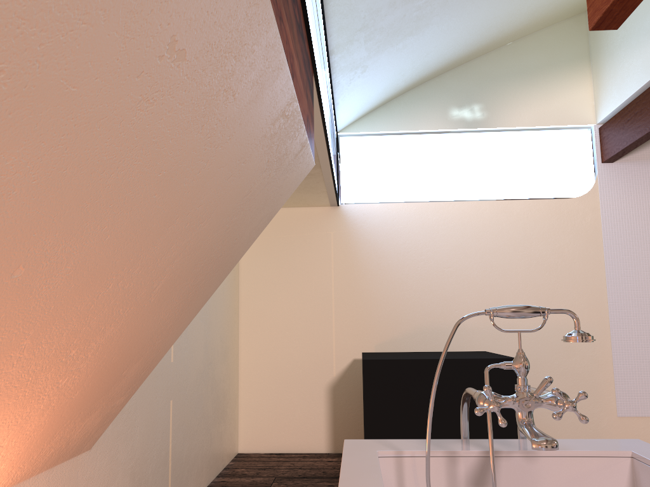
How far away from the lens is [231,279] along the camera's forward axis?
13.8 ft

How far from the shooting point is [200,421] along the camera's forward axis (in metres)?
3.33

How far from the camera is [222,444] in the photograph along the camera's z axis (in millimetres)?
3847

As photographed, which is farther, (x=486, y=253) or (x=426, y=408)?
(x=486, y=253)

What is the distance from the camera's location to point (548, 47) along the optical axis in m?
4.61

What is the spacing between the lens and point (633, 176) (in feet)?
14.4

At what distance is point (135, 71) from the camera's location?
0.81 m

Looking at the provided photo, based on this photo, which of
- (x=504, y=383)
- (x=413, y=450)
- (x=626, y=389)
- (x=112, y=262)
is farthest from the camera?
(x=626, y=389)

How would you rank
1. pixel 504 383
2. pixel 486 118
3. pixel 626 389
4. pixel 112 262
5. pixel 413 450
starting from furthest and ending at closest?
1. pixel 486 118
2. pixel 626 389
3. pixel 504 383
4. pixel 413 450
5. pixel 112 262

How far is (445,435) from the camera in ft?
10.4

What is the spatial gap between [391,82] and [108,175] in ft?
11.9

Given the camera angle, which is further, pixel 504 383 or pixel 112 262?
pixel 504 383

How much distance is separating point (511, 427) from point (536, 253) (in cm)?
166

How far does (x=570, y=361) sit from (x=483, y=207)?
1.34 m

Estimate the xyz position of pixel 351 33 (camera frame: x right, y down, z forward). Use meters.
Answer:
(0.15, -1.33, 3.21)

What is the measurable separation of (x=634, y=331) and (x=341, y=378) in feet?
7.34

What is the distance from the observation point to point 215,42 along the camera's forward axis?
3.10ft

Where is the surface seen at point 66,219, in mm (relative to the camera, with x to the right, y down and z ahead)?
(-415, -74, 901)

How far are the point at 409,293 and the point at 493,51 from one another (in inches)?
83.8

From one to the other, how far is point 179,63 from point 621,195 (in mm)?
4303

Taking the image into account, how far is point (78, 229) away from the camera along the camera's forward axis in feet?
3.12

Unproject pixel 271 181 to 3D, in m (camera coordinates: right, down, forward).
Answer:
(-0.16, -0.26, 1.71)
